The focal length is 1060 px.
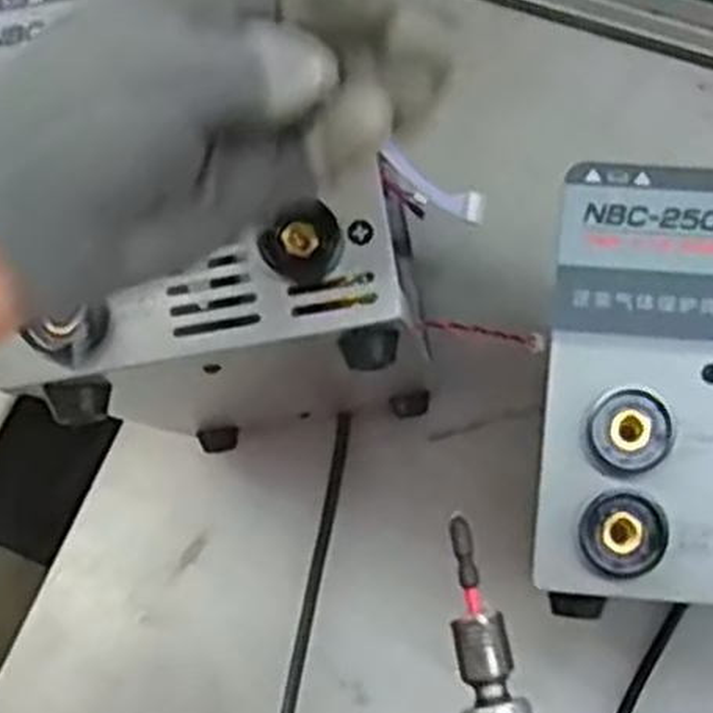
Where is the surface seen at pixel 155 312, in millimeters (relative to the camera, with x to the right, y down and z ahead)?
(-74, -16, 411)

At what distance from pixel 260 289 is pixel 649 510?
166 mm

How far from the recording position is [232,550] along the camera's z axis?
658mm

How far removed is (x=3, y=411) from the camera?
703 millimetres

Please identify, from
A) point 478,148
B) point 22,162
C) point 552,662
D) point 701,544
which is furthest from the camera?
point 478,148

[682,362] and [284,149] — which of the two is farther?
[682,362]

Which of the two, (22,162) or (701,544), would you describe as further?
(701,544)

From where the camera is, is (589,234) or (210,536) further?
(210,536)

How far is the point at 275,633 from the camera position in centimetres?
63.7

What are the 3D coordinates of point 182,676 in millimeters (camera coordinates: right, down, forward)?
(-104, 192, 635)

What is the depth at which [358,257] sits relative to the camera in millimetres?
410

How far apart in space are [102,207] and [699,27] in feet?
2.027

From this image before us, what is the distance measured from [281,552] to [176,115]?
0.408 meters

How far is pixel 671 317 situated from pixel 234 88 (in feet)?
0.589

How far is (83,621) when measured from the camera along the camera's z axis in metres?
0.648

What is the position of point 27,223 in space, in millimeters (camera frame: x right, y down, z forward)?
(-83, -33, 285)

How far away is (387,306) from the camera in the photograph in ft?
1.336

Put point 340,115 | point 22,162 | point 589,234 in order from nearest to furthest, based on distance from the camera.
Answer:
point 22,162
point 340,115
point 589,234

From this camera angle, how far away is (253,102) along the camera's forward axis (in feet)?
0.994

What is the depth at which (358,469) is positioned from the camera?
0.665 meters

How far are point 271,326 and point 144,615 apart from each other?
307 millimetres

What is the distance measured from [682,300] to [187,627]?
0.389 metres

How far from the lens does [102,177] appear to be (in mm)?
286
